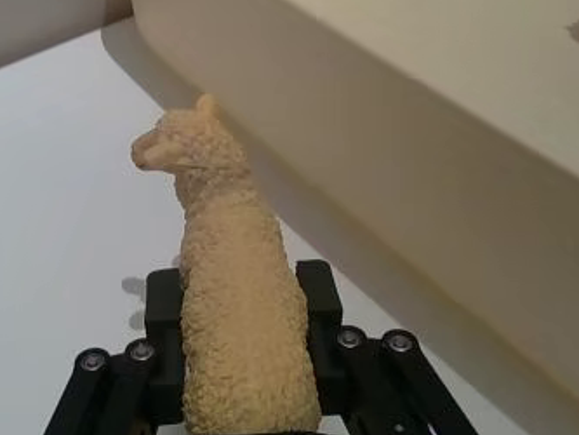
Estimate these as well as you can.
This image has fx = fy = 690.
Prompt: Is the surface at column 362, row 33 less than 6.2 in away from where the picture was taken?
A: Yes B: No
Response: B: No

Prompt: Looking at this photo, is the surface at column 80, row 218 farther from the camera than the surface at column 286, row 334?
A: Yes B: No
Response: A: Yes

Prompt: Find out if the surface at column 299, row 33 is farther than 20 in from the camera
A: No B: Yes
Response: A: No

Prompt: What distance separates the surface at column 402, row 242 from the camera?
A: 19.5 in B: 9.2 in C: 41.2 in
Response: B: 9.2 in

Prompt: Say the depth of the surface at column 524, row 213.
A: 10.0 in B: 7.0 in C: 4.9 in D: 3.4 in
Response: B: 7.0 in

